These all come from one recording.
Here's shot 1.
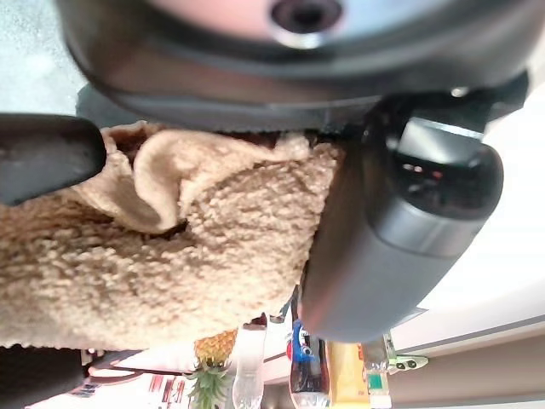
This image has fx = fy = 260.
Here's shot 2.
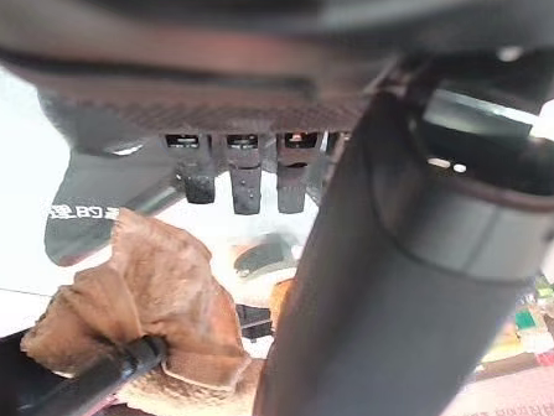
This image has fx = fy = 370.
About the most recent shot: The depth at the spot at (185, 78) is 0.064 m.
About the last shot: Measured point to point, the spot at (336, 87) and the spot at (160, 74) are 0.030 m apart.
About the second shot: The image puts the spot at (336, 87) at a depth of 0.066 m.
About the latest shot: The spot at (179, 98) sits 0.070 m from the camera.
